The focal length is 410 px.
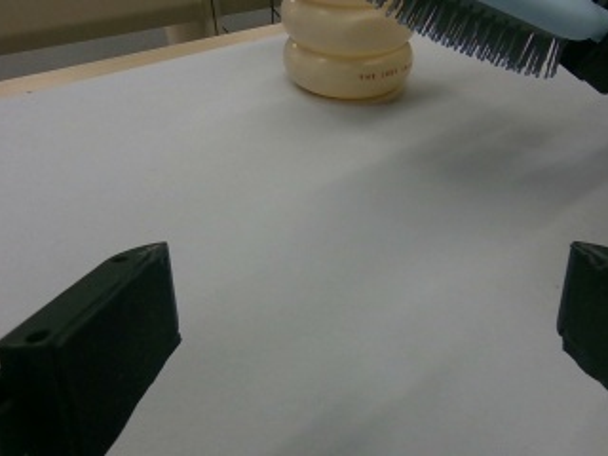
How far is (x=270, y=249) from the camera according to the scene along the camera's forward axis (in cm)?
20.0

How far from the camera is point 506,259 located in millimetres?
191

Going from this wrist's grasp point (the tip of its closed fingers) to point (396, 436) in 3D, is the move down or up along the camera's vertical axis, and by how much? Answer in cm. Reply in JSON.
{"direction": "down", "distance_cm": 6.3}

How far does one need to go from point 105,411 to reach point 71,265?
145 mm

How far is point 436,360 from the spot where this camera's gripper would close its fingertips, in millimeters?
69

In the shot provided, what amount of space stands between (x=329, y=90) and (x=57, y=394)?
0.910ft

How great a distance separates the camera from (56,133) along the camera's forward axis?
286 millimetres

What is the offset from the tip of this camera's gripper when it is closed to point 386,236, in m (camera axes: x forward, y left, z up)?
(0.093, -0.023, 0.002)

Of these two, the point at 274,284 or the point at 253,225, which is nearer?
the point at 274,284

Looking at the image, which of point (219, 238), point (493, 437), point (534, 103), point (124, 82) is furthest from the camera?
point (124, 82)

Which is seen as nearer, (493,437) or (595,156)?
(493,437)

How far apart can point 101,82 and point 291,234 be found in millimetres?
245

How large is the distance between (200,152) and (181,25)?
5.545 ft

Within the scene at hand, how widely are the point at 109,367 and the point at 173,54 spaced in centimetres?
44.4

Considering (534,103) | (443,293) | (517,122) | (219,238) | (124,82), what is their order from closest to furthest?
(443,293), (219,238), (517,122), (534,103), (124,82)

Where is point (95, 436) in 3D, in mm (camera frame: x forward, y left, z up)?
(69, 34, -34)

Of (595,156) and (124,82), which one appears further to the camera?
(124,82)

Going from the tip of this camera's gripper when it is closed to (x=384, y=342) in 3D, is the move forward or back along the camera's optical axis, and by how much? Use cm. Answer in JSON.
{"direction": "forward", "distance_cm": 4.9}

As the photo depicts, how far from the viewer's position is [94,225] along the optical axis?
8.53 inches

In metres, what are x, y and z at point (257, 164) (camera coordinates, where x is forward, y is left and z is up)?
(0.254, 0.028, 0.039)

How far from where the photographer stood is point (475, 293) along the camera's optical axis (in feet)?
0.580

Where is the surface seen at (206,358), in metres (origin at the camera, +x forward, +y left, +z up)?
(0.159, 0.037, -0.049)

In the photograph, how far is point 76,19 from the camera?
141.5 cm

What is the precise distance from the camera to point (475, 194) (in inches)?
8.97

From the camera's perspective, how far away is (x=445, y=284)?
181 mm

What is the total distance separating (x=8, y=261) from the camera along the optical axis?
0.199 metres

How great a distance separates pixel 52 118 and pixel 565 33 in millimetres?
323
